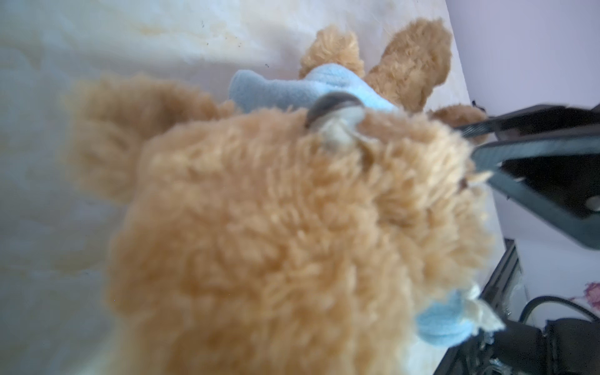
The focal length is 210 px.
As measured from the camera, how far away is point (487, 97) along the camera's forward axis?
543 millimetres

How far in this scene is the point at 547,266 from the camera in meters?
0.510

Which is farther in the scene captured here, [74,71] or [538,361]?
[538,361]

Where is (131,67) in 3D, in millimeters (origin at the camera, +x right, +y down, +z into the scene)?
(-103, -62, 125)

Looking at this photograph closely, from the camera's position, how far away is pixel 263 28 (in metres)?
0.185

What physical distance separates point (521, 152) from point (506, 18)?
0.617 meters

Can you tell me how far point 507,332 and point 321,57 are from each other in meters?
0.453

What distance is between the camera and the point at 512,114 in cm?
15.3

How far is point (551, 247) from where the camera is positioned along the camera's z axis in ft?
1.643

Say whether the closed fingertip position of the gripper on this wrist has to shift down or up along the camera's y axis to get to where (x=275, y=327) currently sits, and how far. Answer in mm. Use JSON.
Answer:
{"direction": "up", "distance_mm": 18}

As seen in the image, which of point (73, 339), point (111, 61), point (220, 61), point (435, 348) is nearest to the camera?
point (73, 339)

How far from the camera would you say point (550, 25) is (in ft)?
1.453

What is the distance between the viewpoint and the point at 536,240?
519 millimetres

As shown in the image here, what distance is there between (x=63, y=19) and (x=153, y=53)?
0.040 m

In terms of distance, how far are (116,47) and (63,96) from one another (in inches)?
1.51

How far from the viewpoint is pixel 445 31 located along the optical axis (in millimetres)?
195

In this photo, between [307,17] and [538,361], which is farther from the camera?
[538,361]

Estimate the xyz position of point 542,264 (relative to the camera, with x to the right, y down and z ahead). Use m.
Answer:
(0.594, 0.199, 0.517)

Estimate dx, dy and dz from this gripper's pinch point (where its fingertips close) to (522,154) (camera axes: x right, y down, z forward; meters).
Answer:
(0.124, -0.063, 0.023)

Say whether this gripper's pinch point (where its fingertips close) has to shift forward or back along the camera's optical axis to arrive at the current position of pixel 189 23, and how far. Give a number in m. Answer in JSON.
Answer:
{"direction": "forward", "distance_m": 0.054}

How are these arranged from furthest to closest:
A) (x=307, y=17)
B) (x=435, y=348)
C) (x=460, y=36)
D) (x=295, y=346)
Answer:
(x=460, y=36)
(x=435, y=348)
(x=307, y=17)
(x=295, y=346)

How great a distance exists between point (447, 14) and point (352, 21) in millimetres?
437

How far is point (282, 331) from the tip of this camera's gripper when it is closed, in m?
0.047

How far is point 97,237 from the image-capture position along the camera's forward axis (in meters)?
0.107

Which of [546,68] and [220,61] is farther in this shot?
[546,68]

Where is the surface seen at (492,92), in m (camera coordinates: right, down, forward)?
(0.484, -0.204, 0.533)

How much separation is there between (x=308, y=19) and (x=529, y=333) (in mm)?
498
